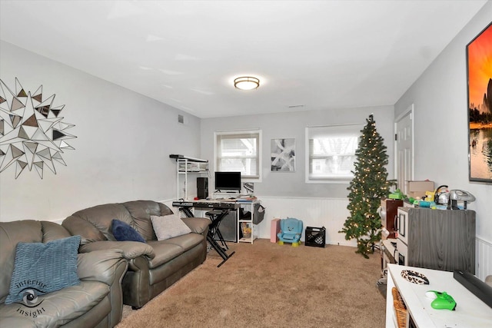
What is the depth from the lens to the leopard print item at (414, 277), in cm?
172.7
